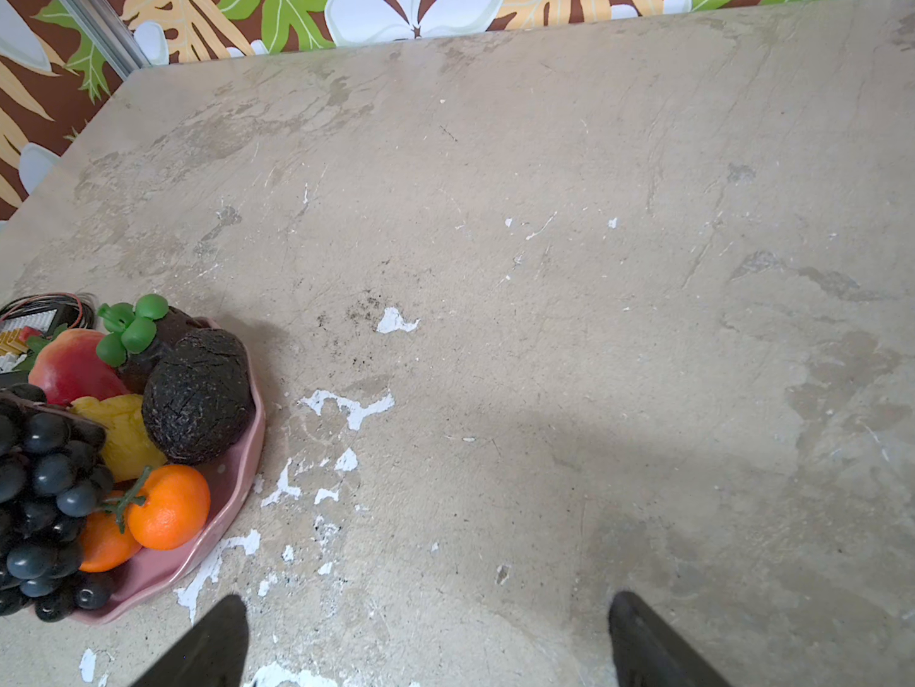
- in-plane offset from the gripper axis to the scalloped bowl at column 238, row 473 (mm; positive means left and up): (111, -73)
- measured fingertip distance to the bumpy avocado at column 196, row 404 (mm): 199
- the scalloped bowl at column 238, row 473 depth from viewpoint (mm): 253
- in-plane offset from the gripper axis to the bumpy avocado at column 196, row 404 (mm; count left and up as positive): (131, -33)
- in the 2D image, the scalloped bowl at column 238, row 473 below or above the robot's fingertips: above
